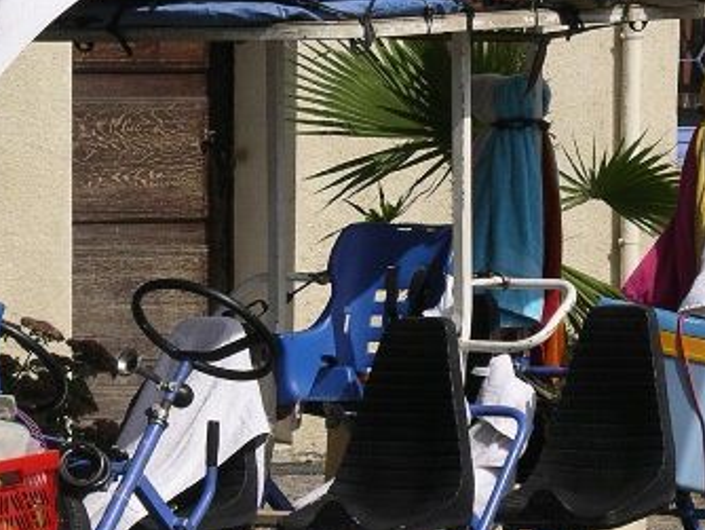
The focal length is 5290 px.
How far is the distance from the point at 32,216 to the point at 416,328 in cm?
889

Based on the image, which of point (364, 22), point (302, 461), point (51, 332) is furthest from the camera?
point (302, 461)

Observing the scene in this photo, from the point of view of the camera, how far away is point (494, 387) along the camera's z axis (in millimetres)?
14387

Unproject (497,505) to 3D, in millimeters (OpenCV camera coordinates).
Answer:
(383, 638, 14014)

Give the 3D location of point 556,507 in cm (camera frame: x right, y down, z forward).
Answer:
(55, 66, 1439)

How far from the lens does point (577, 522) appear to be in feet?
47.0

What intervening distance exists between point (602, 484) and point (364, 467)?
0.88 meters

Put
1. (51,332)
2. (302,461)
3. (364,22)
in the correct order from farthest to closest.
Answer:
1. (302,461)
2. (51,332)
3. (364,22)

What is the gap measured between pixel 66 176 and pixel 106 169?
1372 mm

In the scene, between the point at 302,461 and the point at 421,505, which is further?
the point at 302,461

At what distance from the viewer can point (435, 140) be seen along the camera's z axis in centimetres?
1803

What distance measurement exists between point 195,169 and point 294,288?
8.71 metres

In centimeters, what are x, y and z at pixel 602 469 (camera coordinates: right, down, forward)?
(69, 56, 1459)

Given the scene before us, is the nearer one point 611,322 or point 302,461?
point 611,322

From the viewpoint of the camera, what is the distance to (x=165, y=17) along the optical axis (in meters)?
13.2

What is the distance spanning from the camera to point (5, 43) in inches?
475

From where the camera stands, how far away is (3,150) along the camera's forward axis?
22.5 m

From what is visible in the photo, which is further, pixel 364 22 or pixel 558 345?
pixel 558 345

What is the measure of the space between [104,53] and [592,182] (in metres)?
5.08

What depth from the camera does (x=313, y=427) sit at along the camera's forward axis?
23.8 m

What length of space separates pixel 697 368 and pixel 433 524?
59.0 inches

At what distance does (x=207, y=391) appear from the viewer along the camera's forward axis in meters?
13.6

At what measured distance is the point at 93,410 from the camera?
1614 cm
